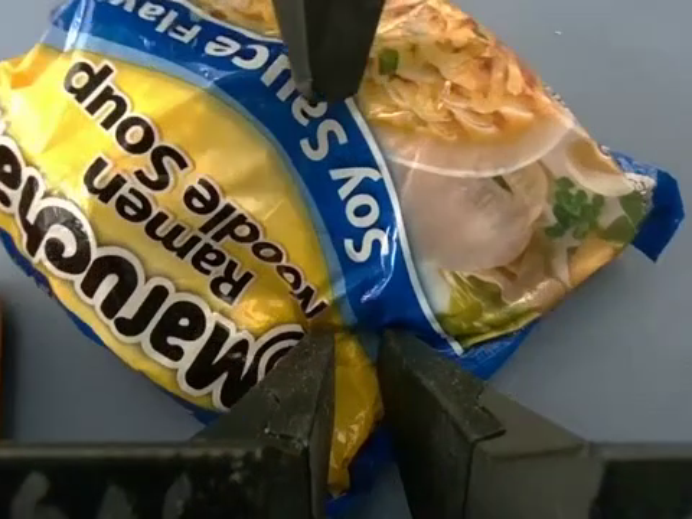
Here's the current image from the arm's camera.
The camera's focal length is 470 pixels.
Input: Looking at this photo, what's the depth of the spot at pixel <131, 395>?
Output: 10.7 centimeters
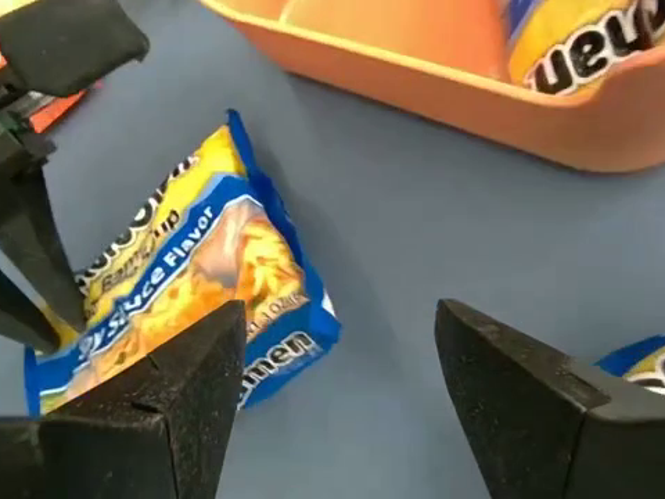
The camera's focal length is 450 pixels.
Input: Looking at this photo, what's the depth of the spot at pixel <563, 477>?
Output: 6.7 centimeters
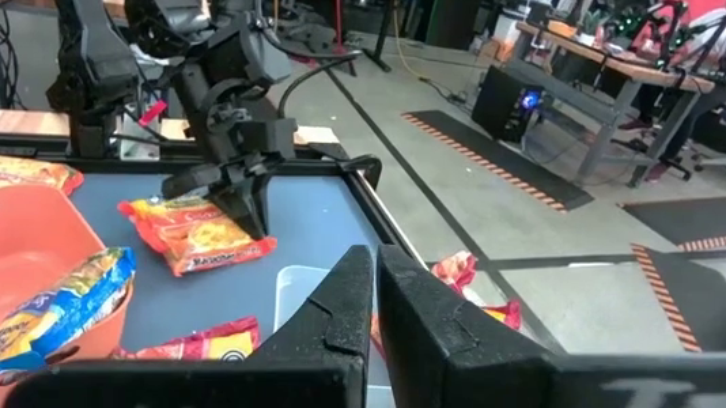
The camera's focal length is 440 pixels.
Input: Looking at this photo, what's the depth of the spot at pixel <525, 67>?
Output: 352.3 centimeters
